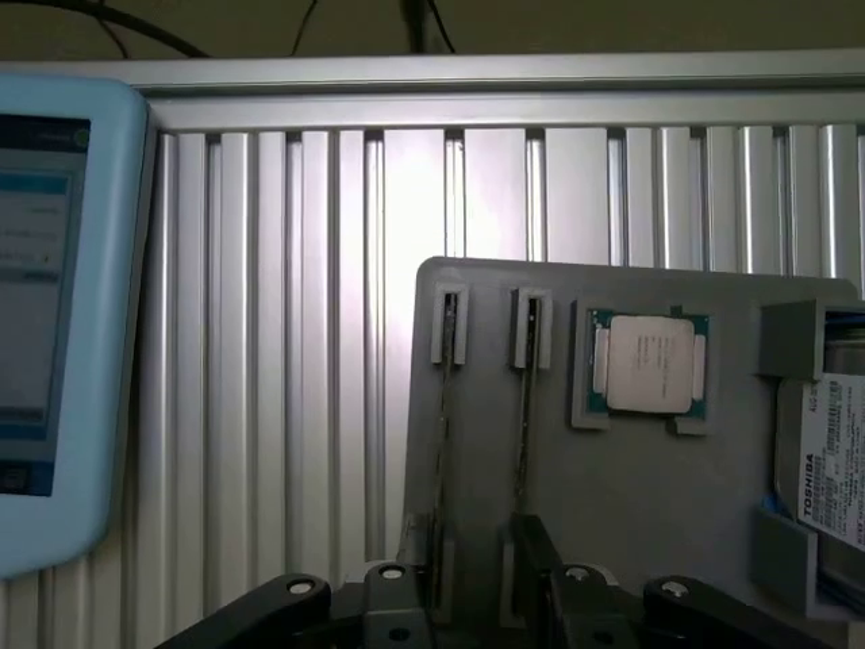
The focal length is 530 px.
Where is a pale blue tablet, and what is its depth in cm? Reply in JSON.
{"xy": [53, 313], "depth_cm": 23.0}
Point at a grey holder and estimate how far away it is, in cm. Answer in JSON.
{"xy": [649, 515], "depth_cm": 24.5}
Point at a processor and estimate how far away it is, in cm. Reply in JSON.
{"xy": [646, 361], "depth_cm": 23.4}
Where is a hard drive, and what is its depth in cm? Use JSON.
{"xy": [825, 460], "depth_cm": 20.6}
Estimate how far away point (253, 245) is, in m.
0.264
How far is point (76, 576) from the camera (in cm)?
25.9
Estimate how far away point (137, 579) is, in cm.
25.9
